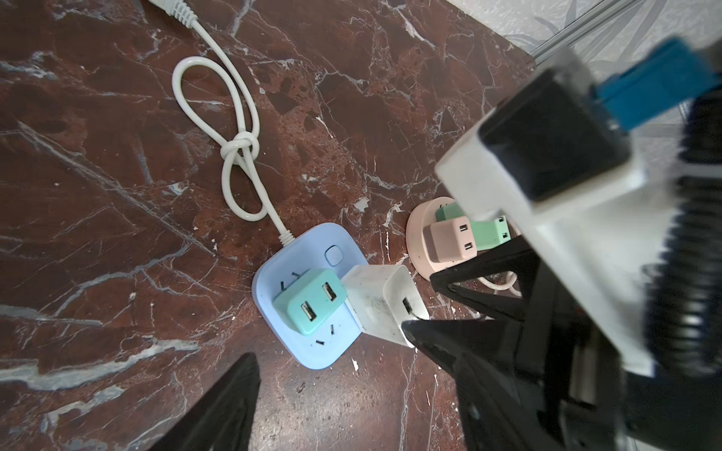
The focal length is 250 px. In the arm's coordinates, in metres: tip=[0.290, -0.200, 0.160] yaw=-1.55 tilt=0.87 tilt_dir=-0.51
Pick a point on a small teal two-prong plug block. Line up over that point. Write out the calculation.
Small teal two-prong plug block: at (307, 301)
Spot straight below the gripper: (275, 332)
Offset right in the picture ≈ 0.007 m
Offset up in the picture ≈ 0.022 m
Picture right, in the arm's axes = (cos(yaw), sin(yaw)) = (cos(-1.55), sin(-1.55)) = (0.021, -1.000)
Picture up, in the arm's axes = (-sin(yaw), cos(yaw)) = (1.000, 0.021)
Move = offset right × picture right + offset up × picture up = 0.007 × (0.021, -1.000) + 0.022 × (1.000, 0.021) = (0.022, -0.007) m
Goal = tip + move = (0.290, -0.200) + (0.022, -0.007) = (0.312, -0.207) m
Length of the move = √(0.022² + (-0.007)²) = 0.023 m
Already lined up (within 0.02 m)? 0.023 ≥ 0.02, so no
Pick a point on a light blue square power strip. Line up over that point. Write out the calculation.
Light blue square power strip: at (324, 248)
Spot straight below the gripper: (275, 332)
Offset right in the picture ≈ 0.037 m
Offset up in the picture ≈ 0.064 m
Picture right, in the arm's axes = (cos(yaw), sin(yaw)) = (cos(-1.55), sin(-1.55)) = (0.021, -1.000)
Picture up, in the arm's axes = (-sin(yaw), cos(yaw)) = (1.000, 0.021)
Move = offset right × picture right + offset up × picture up = 0.037 × (0.021, -1.000) + 0.064 × (1.000, 0.021) = (0.065, -0.036) m
Goal = tip + move = (0.290, -0.200) + (0.065, -0.036) = (0.355, -0.236) m
Length of the move = √(0.065² + (-0.036)²) = 0.074 m
Already lined up (within 0.02 m)? 0.074 ≥ 0.02, so no
